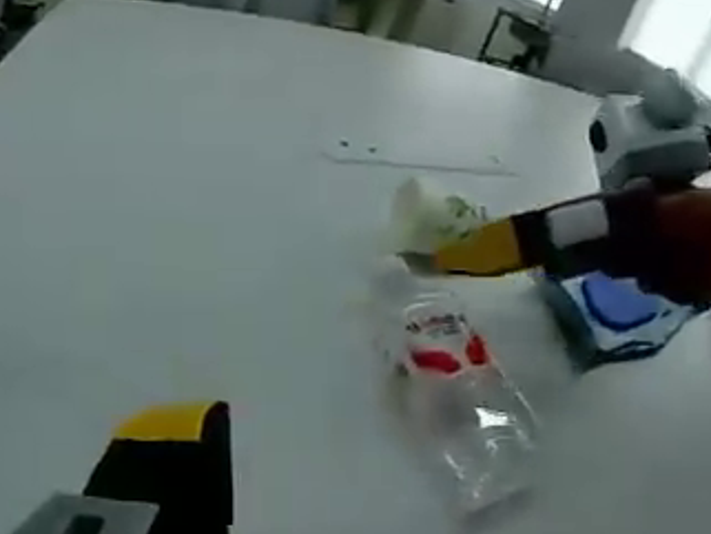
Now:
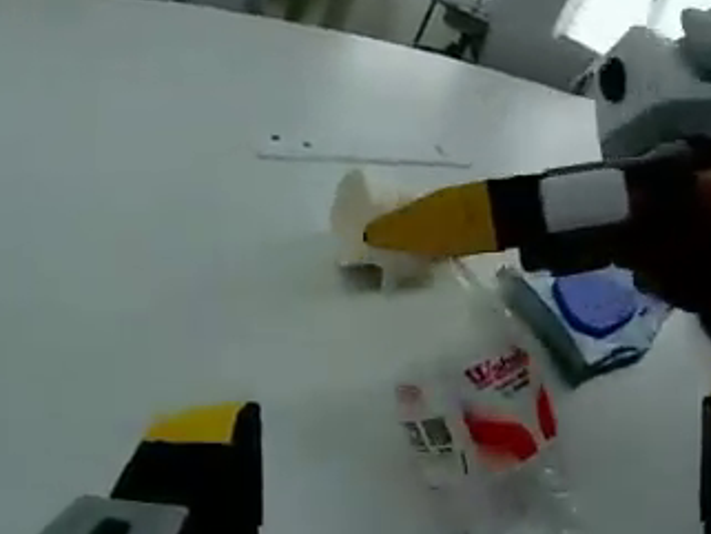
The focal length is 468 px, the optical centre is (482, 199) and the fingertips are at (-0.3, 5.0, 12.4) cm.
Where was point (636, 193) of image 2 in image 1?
[613, 217]
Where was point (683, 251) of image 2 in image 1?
[648, 254]
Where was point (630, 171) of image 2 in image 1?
[608, 201]
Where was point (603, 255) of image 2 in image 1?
[590, 262]
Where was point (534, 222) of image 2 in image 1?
[546, 243]
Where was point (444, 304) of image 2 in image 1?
[481, 291]
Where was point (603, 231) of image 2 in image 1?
[593, 244]
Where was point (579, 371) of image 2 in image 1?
[592, 356]
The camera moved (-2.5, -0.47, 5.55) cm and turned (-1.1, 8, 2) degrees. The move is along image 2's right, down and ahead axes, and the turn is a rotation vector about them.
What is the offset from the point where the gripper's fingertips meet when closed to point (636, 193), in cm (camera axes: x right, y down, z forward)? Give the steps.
Match in image 1: (613, 217)
Lens distortion: small
Without the rotation = (613, 217) rotated by (1.1, -8, -2) degrees = (545, 204)
Disparity in x = 545 - 636 = -91 px
Pixels from centre = 545 - 482 = 63 px
Depth = (focal length * move right - pixels from centre * move ahead) / disparity = (468 * (-2.5) - 63 * 5.55) / (-91) = (-1170 - 349.65) / (-91) = -1519.65 / (-91) = 16.7 cm
Right of the camera: about 5.7 cm
Down from the camera: about -0.2 cm
From the fingertips = (right, down, depth) - fingertips = (5.7, -0.2, 16.7) - (-0.3, 5.0, 12.4) = (6.0, -5.2, 4.3) cm
Is that point where the fingertips would close? no
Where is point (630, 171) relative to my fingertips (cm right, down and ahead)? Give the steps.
Match in image 1: (608, 201)
Lens distortion: small
Without the rotation = (608, 201) rotated by (1.1, -8, -2) degrees = (540, 189)
Disparity in x = 540 - 630 = -90 px
Pixels from centre = 540 - 482 = 58 px
Depth = (focal length * move right - pixels from centre * move ahead) / disparity = (468 * (-2.5) - 58 * 5.55) / (-90) = (-1170 - 321.9) / (-90) = -1491.9 / (-90) = 16.6 cm
Right of the camera: about 5.4 cm
Down from the camera: about -1.0 cm
From the fingertips = (right, down, depth) - fingertips = (5.4, -1.0, 16.6) - (-0.3, 5.0, 12.4) = (5.7, -6.0, 4.2) cm
Is that point where the fingertips would close? no
